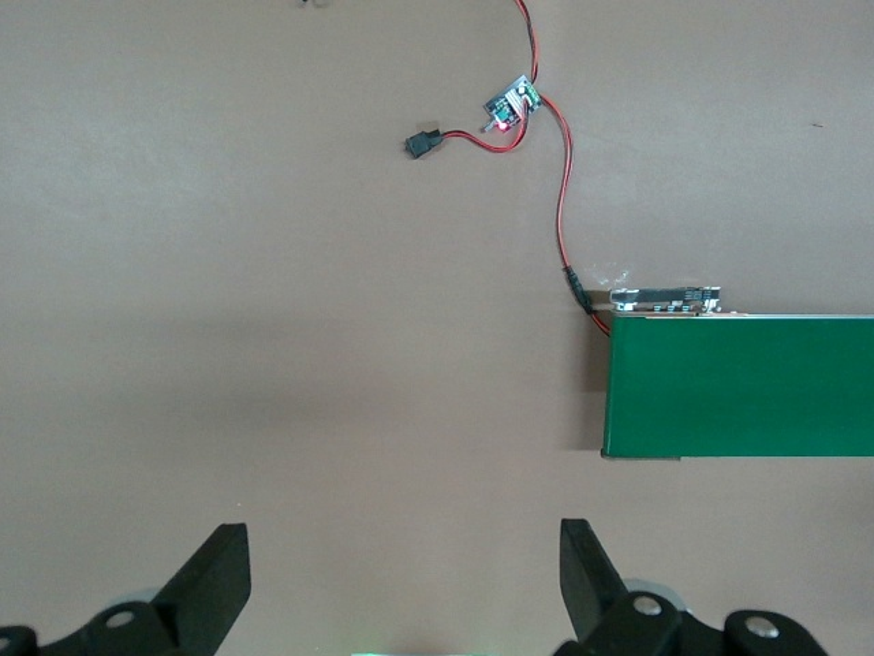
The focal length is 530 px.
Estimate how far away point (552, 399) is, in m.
0.615
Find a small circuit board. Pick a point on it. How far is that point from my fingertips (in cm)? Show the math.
Where the fingertips would meet: at (408, 534), depth ≈ 16.4 cm
Small circuit board: at (516, 101), depth ≈ 54.0 cm
Ahead = object depth - fingertip depth = 54.0 - 16.4 = 37.6 cm
Right of the fingertips ≈ 8.8 cm
Down from the fingertips ≈ -30.0 cm
Distance = √(ahead² + right² + down²) = √(37.6² + 8.8² + (-30.0)²) = 48.9 cm
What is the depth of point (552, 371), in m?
0.608
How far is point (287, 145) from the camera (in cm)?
55.9
